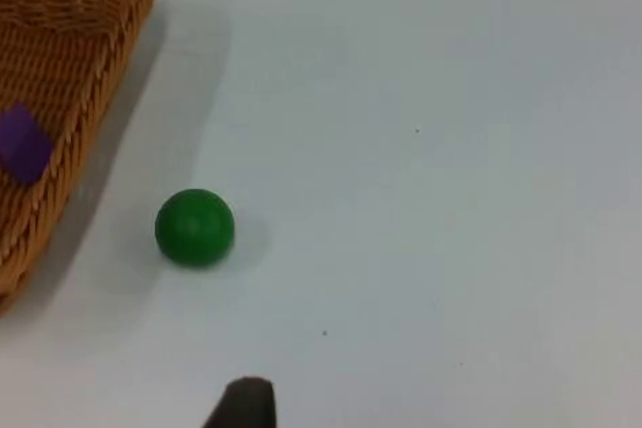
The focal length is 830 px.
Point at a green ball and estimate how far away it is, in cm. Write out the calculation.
Position in the image: (195, 226)
Edge pixels: (155, 228), (234, 228)
Apparent span = 234 − 155 = 79 px
Real span ≈ 4.3 cm
Depth = focal length × real span ÷ apparent span = 830 × 4.3 ÷ 79 = 45.2 cm
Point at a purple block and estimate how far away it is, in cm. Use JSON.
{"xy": [10, 140], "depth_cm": 48.7}
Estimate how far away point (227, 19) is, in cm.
62.3
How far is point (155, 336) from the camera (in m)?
0.43
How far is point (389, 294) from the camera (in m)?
0.46
